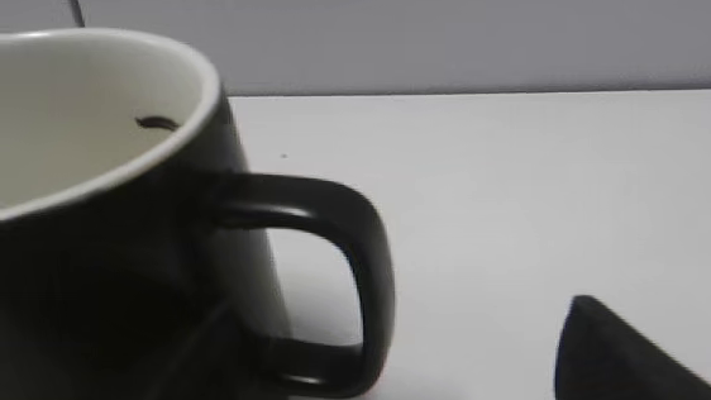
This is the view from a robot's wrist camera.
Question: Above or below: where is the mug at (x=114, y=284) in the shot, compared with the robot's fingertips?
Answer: above

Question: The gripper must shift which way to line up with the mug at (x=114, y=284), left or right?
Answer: left

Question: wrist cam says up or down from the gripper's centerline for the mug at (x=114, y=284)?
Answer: up

